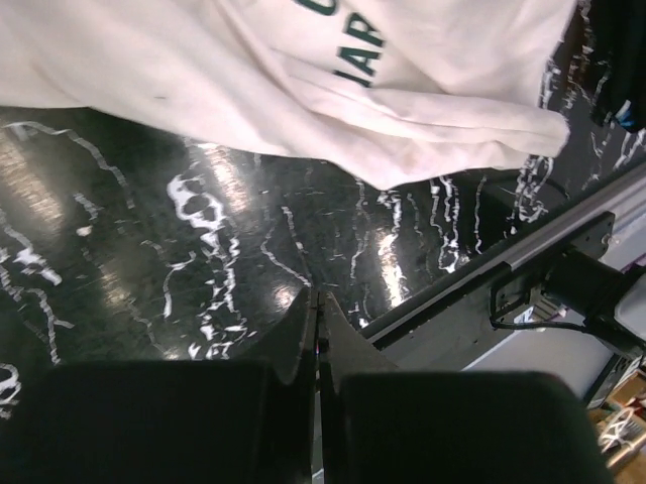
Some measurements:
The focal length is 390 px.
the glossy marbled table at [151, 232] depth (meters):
0.236
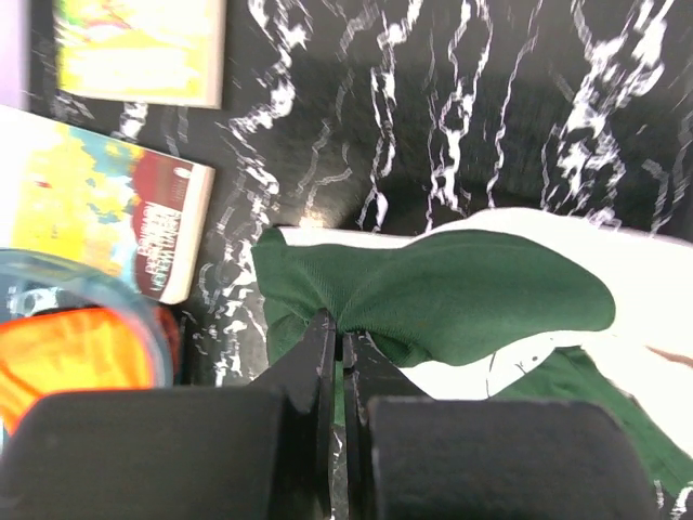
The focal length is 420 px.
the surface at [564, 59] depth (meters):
0.328
